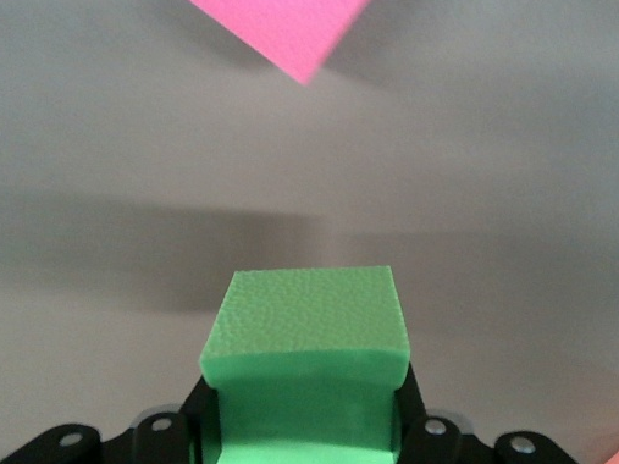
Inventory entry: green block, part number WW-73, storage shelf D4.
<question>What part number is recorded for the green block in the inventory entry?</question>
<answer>WW-73</answer>
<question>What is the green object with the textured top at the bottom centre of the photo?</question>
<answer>A green block</answer>
<question>How much is the distance from pixel (75, 154) to the green block @ (308, 324)? Roughly is fine.</question>
<answer>~16 cm.</answer>
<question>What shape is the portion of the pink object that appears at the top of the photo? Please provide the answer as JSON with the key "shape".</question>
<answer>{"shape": "triangle"}</answer>
<question>Is the green block @ (308, 324) nearer to the point the photo was taken from than pixel (32, 132)?</question>
<answer>Yes.</answer>
<question>Is the separation between pixel (551, 184) and the camera under 10 cm?</question>
<answer>No.</answer>
<question>Which is the closer of the two, pixel (75, 154) or pixel (26, 395)?</question>
<answer>Pixel (75, 154).</answer>
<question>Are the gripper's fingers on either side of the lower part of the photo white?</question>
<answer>No, the gripper's fingers are black.</answer>
